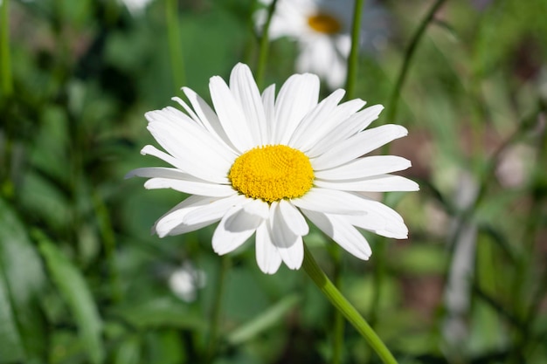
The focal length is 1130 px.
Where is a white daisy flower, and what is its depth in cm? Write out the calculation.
Pixel: (276, 168)
Endpoints: (142, 150), (415, 187)
Apparent size = √((415 − 142)² + (187 − 150)²) = 275 px
True size ≈ 6.5 cm
Depth = focal length × true size ÷ apparent size = 1130 × 6.5 ÷ 275 = 26.7 cm
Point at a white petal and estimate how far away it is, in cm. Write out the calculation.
Pixel: (371, 184)
Endpoints: (315, 184), (417, 184)
Apparent size = 417 − 315 = 102 px
True size ≈ 2.4 cm
Depth = focal length × true size ÷ apparent size = 1130 × 2.4 ÷ 102 = 26.6 cm
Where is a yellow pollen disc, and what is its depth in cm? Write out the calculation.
Pixel: (272, 173)
Endpoints: (228, 174), (313, 173)
Apparent size = √((313 − 228)² + (174 − 173)²) = 85 px
True size ≈ 2.0 cm
Depth = focal length × true size ÷ apparent size = 1130 × 2.0 ÷ 85 = 26.6 cm
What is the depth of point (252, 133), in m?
0.28
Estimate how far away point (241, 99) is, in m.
0.28
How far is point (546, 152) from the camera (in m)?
0.39
